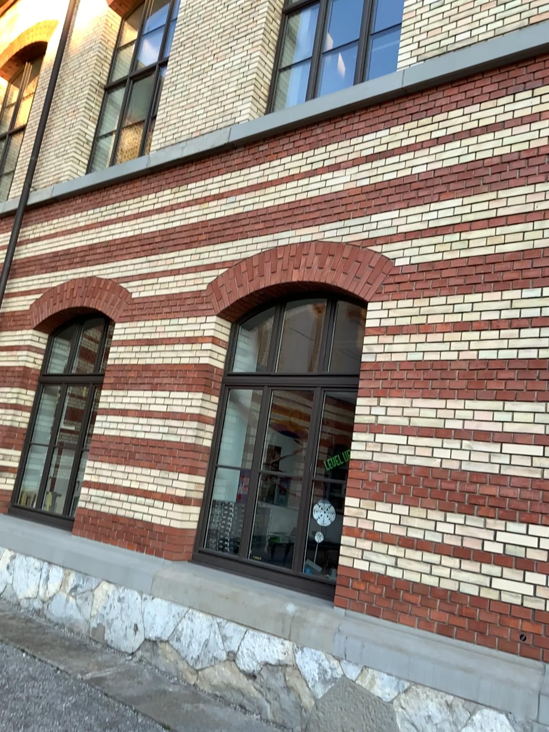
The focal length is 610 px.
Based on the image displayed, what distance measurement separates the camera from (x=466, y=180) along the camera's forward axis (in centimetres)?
465

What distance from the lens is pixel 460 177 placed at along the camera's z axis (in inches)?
185

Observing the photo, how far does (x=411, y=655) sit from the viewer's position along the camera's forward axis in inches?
154

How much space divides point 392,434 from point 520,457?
931mm

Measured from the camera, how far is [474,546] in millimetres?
3926

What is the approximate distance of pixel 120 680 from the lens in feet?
15.1

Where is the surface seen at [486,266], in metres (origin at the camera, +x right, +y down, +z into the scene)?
(1.52, -0.66, 4.34)

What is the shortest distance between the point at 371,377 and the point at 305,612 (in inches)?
71.1

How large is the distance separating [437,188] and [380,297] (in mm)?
961

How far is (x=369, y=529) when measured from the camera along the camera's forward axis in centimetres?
441

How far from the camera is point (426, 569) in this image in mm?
4078

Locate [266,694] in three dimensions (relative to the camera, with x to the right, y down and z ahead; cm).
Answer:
(-6, 245, 442)

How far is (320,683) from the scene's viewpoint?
4199 mm

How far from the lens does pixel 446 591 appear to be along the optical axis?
395 cm

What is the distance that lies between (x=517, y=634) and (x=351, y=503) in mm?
1373

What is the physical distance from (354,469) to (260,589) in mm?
1236

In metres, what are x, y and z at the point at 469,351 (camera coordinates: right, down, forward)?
(1.37, -0.05, 4.27)
